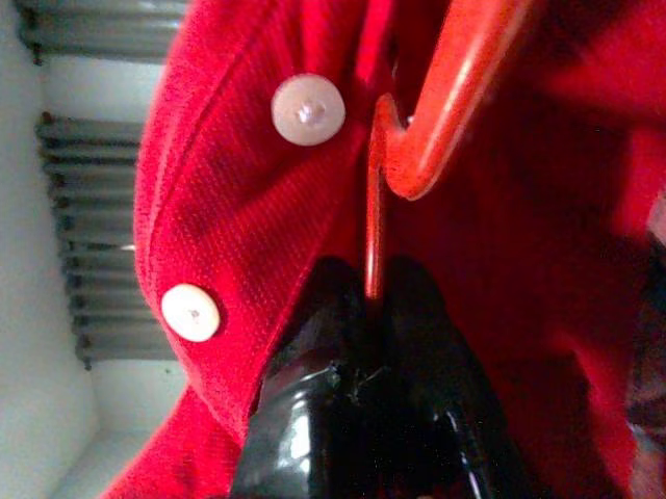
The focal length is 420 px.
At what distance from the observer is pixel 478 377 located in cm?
6.1

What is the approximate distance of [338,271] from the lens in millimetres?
79

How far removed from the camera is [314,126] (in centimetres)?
7.7

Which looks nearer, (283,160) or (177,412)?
(283,160)

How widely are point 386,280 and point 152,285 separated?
45 mm

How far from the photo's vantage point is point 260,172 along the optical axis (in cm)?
7.9

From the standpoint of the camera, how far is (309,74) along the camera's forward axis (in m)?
0.077

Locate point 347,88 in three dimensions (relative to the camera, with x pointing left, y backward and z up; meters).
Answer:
(-0.003, -0.079, 0.029)

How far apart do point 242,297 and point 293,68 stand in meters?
0.043

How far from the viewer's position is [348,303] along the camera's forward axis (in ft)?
0.236

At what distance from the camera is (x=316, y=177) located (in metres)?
0.080

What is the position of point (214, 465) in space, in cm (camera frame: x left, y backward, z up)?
(2.6, -9.4, -4.9)

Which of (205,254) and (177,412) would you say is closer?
(205,254)

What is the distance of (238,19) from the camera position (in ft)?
0.253

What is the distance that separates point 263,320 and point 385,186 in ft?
0.111

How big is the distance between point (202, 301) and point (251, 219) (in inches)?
0.70

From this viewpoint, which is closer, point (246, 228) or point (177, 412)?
point (246, 228)
